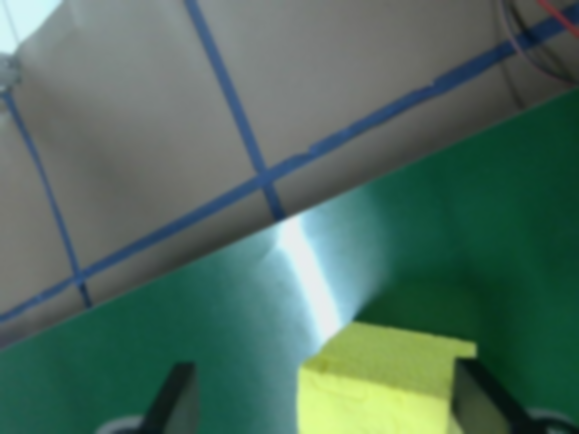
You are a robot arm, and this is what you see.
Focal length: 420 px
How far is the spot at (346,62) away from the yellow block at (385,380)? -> 200mm
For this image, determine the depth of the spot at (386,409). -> 150mm
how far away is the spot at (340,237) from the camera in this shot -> 213mm
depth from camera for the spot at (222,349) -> 256mm
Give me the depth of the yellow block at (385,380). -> 155mm
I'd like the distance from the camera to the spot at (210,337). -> 259mm
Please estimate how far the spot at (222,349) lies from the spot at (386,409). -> 131mm
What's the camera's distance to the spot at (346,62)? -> 273mm
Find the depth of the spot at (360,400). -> 155mm
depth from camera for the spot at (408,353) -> 177mm
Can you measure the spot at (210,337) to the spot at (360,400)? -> 129mm
